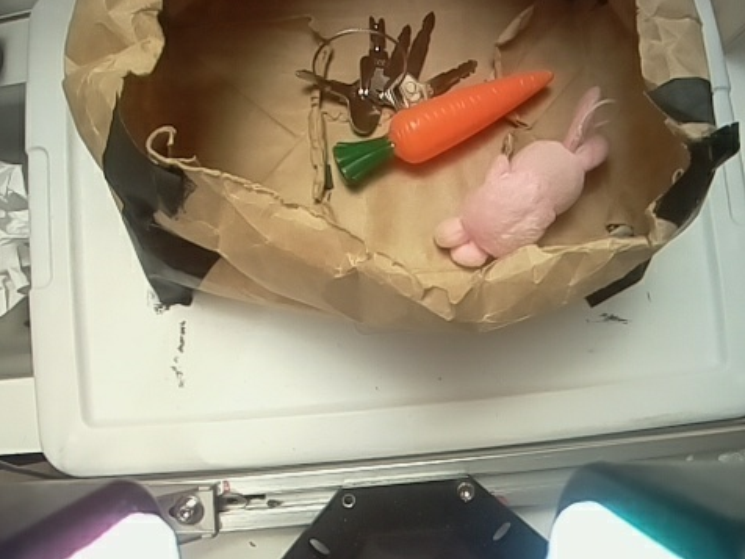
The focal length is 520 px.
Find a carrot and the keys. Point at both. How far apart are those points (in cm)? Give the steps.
Carrot: at (456, 115), depth ≈ 26.8 cm
Keys: at (379, 68), depth ≈ 29.0 cm
Gap in the image plane ≈ 5.3 cm
Depth gap = 29.0 − 26.8 = 2.2 cm
Straight-line distance = √(gap in the image plane² + depth gap²) = √(5.3² + 2.2²) = 5.7 cm
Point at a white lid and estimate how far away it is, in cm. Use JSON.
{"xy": [338, 400], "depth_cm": 28.0}
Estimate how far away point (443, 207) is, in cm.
28.4
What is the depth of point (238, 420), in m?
0.281
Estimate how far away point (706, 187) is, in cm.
16.7
